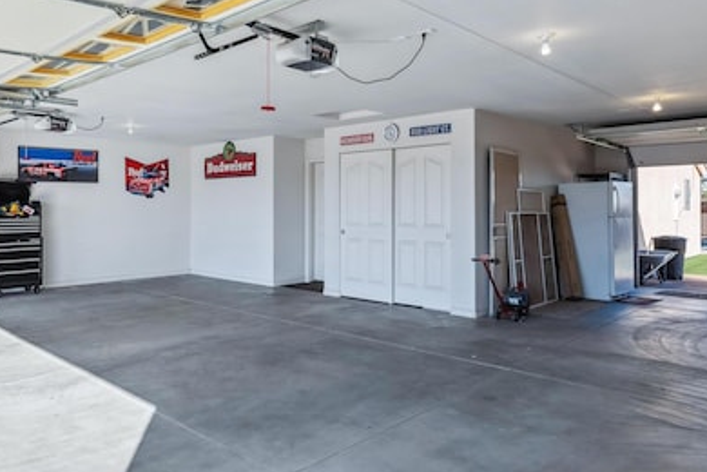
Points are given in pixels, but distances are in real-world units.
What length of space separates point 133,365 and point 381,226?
4161 millimetres

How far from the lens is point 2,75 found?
14.6ft

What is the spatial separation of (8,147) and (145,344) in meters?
5.38

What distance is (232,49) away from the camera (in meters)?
4.23

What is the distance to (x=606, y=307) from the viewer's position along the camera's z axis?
26.4 ft

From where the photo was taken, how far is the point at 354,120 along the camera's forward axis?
25.9 ft

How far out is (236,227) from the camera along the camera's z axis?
10.2 meters

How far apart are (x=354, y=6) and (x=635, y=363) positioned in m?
3.95

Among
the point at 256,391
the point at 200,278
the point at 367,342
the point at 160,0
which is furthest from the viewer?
the point at 200,278

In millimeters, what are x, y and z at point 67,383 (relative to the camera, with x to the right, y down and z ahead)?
(-2243, 1153, 4246)

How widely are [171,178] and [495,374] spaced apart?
8.05 meters

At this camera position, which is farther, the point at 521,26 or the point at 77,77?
the point at 77,77

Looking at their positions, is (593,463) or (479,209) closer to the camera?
(593,463)

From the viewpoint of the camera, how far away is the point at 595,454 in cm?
327

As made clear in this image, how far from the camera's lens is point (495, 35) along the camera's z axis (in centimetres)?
401

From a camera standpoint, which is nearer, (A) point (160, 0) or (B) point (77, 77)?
(A) point (160, 0)

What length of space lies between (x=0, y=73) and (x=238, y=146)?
5753 millimetres

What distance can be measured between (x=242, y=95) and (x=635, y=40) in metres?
3.75

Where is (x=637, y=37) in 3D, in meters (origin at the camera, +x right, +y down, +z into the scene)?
(2.06, -1.46, 4.16)

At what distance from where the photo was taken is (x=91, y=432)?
3.37 m

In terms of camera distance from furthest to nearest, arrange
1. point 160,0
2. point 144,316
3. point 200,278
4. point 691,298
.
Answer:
point 200,278, point 691,298, point 144,316, point 160,0

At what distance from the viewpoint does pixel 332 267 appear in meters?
8.63

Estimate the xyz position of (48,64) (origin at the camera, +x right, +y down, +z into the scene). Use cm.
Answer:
(-250, -140, 429)
